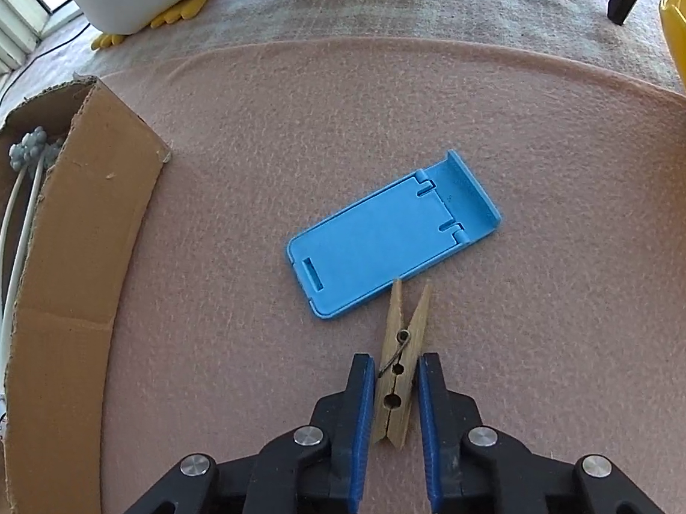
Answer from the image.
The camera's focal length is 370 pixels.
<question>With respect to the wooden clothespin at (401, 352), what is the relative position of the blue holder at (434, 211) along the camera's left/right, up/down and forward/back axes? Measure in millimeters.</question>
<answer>right by 13, up by 50, forward by 15</answer>
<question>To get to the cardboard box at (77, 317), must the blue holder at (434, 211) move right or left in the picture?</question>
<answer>left</answer>
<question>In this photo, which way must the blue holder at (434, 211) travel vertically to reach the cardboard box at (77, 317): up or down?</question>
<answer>down</answer>
